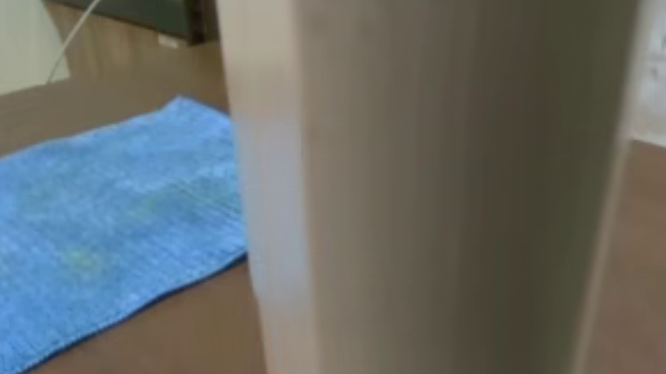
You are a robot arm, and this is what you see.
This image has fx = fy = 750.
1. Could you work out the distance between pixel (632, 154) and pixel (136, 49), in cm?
106.6 cm
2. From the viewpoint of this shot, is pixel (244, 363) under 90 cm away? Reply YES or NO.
YES
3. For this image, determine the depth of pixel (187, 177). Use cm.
57.5 cm
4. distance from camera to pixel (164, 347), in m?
0.391 m
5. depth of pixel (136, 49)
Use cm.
141.0 cm
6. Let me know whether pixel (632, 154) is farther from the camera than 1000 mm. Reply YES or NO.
NO
